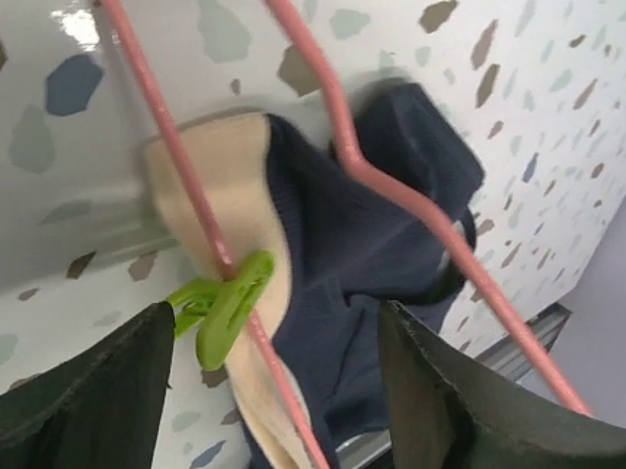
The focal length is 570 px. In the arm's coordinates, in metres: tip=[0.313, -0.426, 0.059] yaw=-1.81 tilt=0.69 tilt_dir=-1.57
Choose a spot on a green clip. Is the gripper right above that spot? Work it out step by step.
Green clip: at (222, 305)
Going straight down, the gripper lands at: (245, 278)
Offset right in the picture ~ -0.010 m
Offset up in the picture ~ 0.001 m
Picture right, in the arm's axes = (cos(yaw), sin(yaw)) = (cos(-1.81), sin(-1.81)) = (-0.237, -0.972)
Picture up, in the arm's axes = (-sin(yaw), cos(yaw)) = (0.972, -0.237)
Move = offset right * picture right + offset up * picture up = -0.010 * (-0.237, -0.972) + 0.001 * (0.972, -0.237) = (0.003, 0.009) m
New position = tip + move = (0.313, -0.426) + (0.003, 0.009) = (0.316, -0.417) m
Distance to move = sqrt(0.003**2 + 0.009**2) = 0.009 m
Lined up (within 0.02 m)? 0.009 < 0.02, so yes
